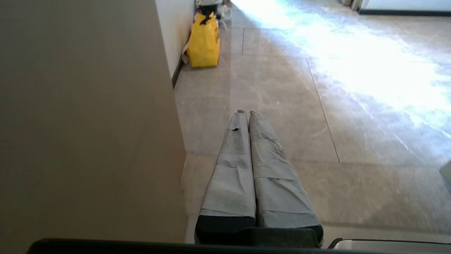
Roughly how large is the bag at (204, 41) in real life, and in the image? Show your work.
True size ~ 29.9 cm
Endpoints: (204, 15), (204, 66)
Apparent size = 66 - 15 = 51 px
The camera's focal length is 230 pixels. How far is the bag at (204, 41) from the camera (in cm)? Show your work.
Distance from the camera = focal length * true size / apparent size = 230 * 29.9 / 51 = 134.8 cm
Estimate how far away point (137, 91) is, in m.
0.34
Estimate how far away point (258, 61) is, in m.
1.45
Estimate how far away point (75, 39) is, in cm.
20.8
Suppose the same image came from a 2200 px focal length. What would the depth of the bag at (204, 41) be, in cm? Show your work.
Distance from the camera = focal length * true size / apparent size = 2200 * 29.9 / 51 = 1289.8 cm
